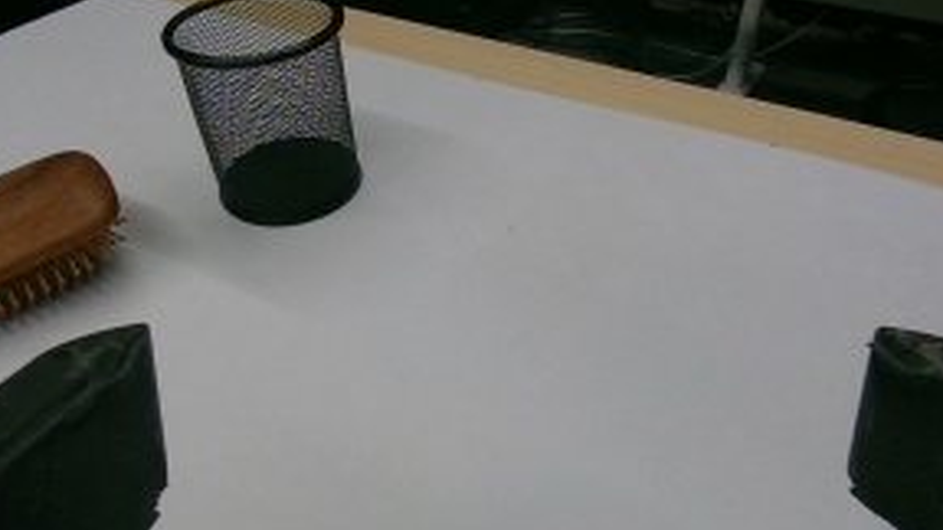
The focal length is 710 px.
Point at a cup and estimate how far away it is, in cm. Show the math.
Pixel: (306, 175)
Endpoints: (195, 114), (345, 99)
Size in pixels = sqrt((345 - 195)^2 + (114 - 99)^2) = 151 px
True size ≈ 7.5 cm
Distance from the camera = focal length * true size / size in pixels = 710 * 7.5 / 151 = 35.3 cm
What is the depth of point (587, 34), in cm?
193.4
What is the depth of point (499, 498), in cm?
26.4
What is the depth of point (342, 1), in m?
1.683
